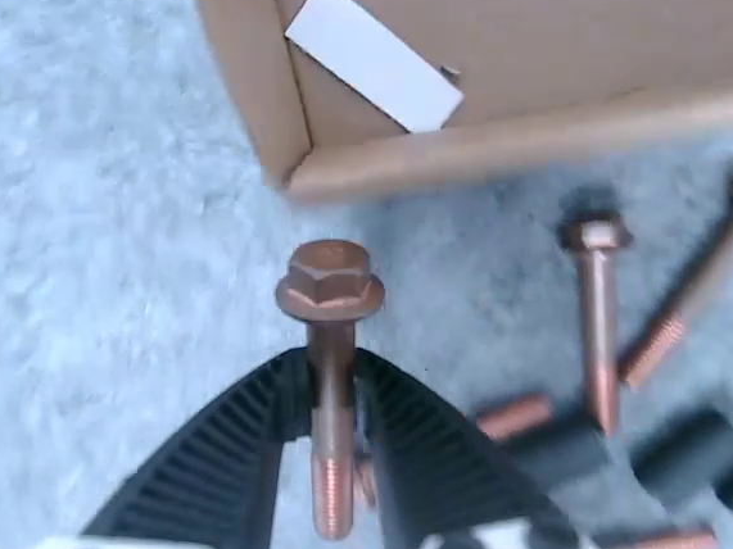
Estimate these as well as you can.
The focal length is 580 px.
1. Which object has the greater depth, the copper bolt at (331,346) or the white label at (375,57)? Answer in a sentence.
Of the copper bolt at (331,346) and the white label at (375,57), the one sitting further away is the white label.
2. Tell me how far it is between point (550,21) and the copper bolt at (331,346). Answer in a sentence.
Measured in 3D, the distance from point (550,21) to the copper bolt at (331,346) is 11.1 cm.
3. How much farther than point (199,41) is point (289,461) from the camera? Answer in a sentence.
Measured from the camera, point (289,461) sits behind point (199,41) by 3.7 cm.
4. Distance of point (693,386) from the lens? Answer in a sentence.
Point (693,386) is at a depth of 19.3 cm.
5. Compared with point (702,323), is point (258,26) closer to the camera?
Yes.
6. What's the distance from my viewpoint to point (203,178)? Answer in a sentence.
Point (203,178) is at a depth of 17.5 cm.
